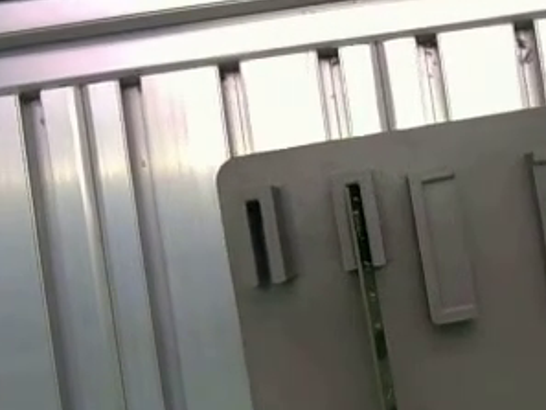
Input: Need depth of pixel (x=372, y=61) from the camera. In millimetres, please.
Output: 290
Input: From the camera, how far is pixel (x=15, y=91) in millimetres?
Output: 311
Input: Given 200 mm, is pixel (x=122, y=381) nearer the camera than that?
Output: no
Input: What's the depth of pixel (x=188, y=273) in this frame in millimetres?
Output: 298
Input: How much distance separates the camera from pixel (x=4, y=278) in millimetres?
Output: 308
Input: How far into the scene is pixel (x=477, y=13), counting from the camera in millimetres?
Output: 282
Input: At what distance from the camera does pixel (x=392, y=113) appear in millimetres?
Output: 288
